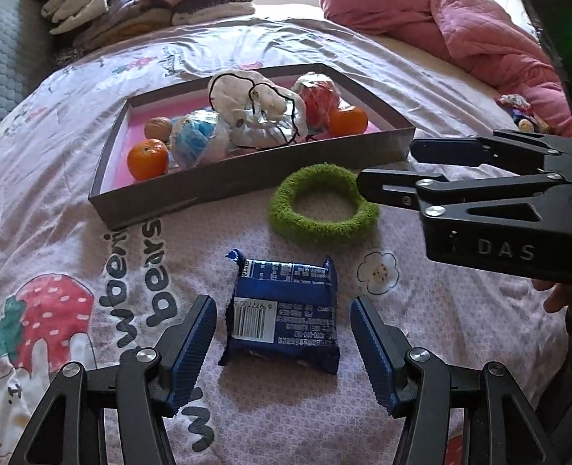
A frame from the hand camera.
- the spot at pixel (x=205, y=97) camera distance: 34.6 cm.
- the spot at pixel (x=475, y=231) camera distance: 7.7 cm.
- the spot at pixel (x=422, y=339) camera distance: 14.5 cm.
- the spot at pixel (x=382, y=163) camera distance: 25.3 cm.
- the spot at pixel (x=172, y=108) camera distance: 33.0 cm.
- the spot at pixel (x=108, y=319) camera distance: 14.5 cm.
